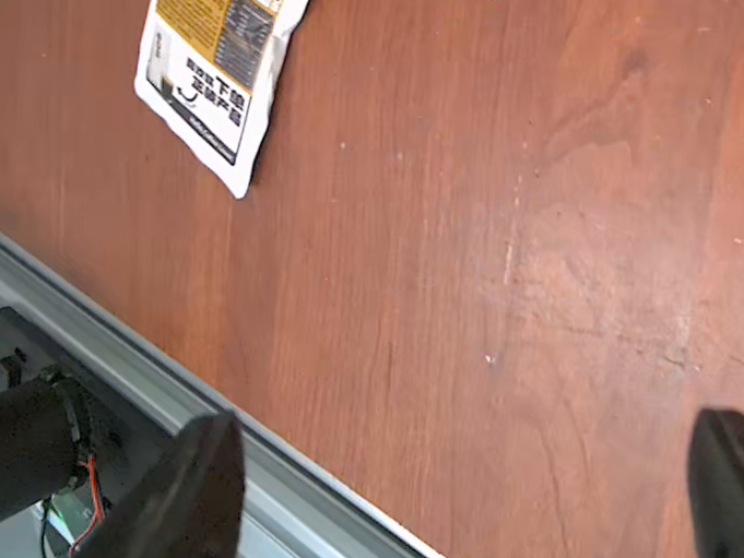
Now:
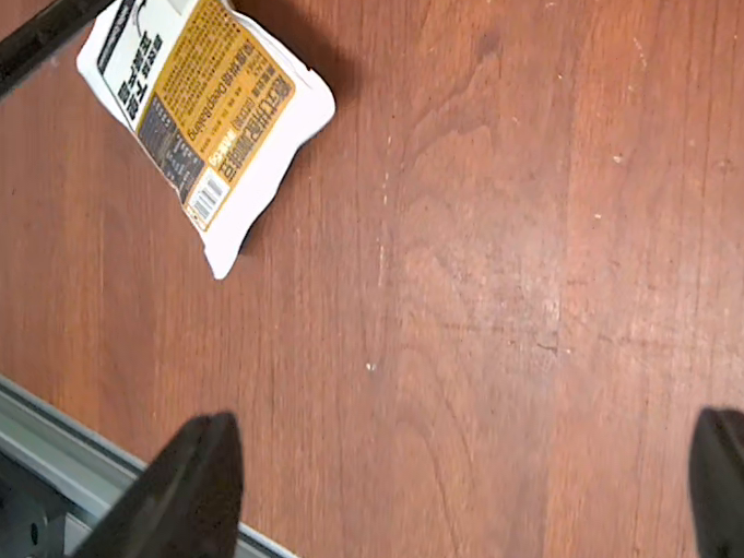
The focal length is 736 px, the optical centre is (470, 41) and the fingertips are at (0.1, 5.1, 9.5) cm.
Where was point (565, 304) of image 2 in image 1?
[697, 322]
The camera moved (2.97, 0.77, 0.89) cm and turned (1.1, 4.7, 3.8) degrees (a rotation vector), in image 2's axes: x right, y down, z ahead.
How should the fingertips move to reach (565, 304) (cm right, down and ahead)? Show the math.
Match in image 1: (697, 322)
Lens distortion: small
Without the rotation = (697, 322) rotated by (-1.1, -4.7, -3.8) degrees = (652, 318)
Shift in x = 652 − 565 = 87 px
Pixels from centre = 652 − 470 = 182 px
Depth = (focal length × move right − pixels from centre × move ahead) / shift = (736 × 2.97 − 182 × 0.89) / 87 = (2185.92 − 161.98) / 87 = 2023.94 / 87 = 23.3 cm
Right of the camera ≈ 3.0 cm
Down from the camera ≈ 7.8 cm
Offset = (right, down, depth) − fingertips = (3.0, 7.8, 23.3) − (0.1, 5.1, 9.5) = (2.9, 2.7, 13.8) cm
Is that point where the fingertips would close? no
